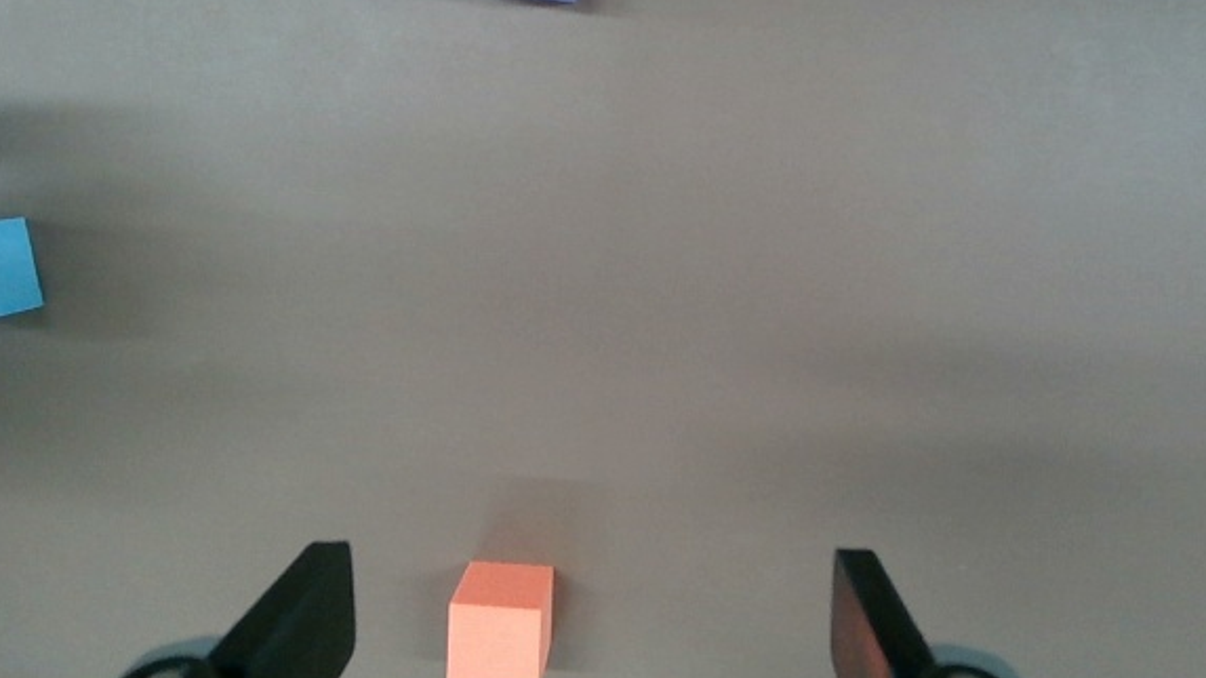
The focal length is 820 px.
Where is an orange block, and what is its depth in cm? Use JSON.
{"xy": [501, 626], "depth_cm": 52.5}
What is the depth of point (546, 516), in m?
0.571
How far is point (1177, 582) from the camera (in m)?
0.574
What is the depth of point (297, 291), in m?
0.546
